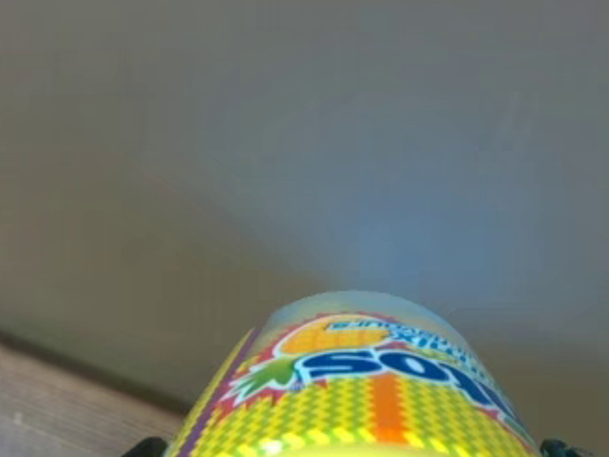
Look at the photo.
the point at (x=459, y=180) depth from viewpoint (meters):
0.195
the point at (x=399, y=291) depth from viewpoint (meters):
0.237
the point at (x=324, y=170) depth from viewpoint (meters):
0.213
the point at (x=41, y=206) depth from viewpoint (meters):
0.287
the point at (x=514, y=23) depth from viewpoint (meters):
0.157
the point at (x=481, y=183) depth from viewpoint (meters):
0.192
